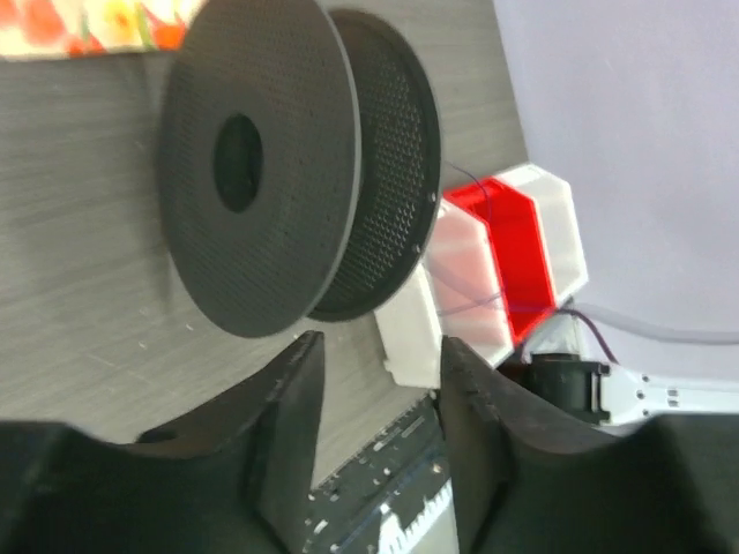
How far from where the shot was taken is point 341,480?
451mm

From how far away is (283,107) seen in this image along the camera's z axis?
0.248m

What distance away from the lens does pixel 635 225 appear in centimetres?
73.4

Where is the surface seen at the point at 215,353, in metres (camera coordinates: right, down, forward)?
(-0.115, 0.057, 0.376)

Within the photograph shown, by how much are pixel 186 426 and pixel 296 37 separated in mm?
211

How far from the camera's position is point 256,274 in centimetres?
27.6

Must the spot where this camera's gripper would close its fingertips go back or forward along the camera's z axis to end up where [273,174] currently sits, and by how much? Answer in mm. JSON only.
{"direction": "forward", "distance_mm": 111}

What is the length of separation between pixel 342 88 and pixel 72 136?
201 millimetres

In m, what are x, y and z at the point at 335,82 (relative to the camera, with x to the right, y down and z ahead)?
(-0.015, -0.086, 0.222)

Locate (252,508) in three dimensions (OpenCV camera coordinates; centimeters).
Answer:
(-1.6, 3.1, 6.8)

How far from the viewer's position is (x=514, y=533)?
6.1 cm

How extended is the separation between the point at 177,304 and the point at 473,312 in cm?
30.8

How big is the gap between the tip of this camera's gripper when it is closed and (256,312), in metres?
0.145

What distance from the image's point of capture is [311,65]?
0.762 feet

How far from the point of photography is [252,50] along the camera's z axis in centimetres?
26.3

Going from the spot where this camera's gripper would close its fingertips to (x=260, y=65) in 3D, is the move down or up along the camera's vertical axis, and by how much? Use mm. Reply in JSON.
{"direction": "up", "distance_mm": 128}

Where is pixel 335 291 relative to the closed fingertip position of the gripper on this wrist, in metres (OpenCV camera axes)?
(-0.025, -0.009, 0.174)

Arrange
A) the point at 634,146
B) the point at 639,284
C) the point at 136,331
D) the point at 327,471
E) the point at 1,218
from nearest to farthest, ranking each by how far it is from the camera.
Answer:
the point at 1,218
the point at 136,331
the point at 327,471
the point at 634,146
the point at 639,284

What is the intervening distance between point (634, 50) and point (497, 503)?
0.765 metres

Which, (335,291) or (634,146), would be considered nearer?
(335,291)

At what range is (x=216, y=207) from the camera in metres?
0.303

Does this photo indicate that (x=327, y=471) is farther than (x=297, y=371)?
Yes

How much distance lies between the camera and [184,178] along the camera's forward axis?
328 mm

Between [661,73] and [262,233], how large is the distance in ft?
2.094

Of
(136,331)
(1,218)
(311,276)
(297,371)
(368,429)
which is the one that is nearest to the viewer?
(297,371)

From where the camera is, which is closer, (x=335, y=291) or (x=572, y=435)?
(x=572, y=435)

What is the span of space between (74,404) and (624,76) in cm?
74.2
